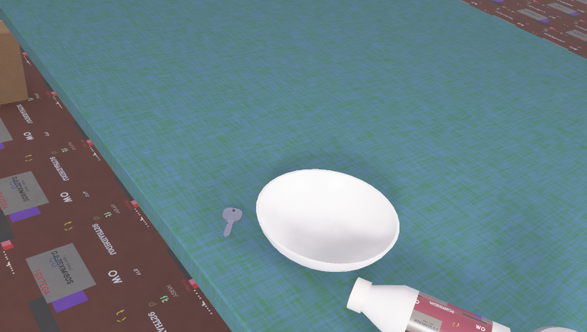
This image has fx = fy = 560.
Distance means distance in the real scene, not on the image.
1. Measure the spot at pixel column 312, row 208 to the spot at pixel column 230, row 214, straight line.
0.093 m
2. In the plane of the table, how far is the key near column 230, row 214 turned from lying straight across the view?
84°
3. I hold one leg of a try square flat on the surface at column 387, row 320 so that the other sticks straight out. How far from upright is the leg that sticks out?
73°
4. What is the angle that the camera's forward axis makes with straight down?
54°
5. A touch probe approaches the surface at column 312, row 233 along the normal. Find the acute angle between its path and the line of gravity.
0°
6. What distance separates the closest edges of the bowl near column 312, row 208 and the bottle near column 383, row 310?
0.011 m
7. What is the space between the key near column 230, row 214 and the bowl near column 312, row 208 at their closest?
0.031 m
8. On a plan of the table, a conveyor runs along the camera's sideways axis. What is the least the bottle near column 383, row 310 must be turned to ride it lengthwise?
24°
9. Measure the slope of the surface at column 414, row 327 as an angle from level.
59°
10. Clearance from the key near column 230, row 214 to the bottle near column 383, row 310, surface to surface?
0.145 m
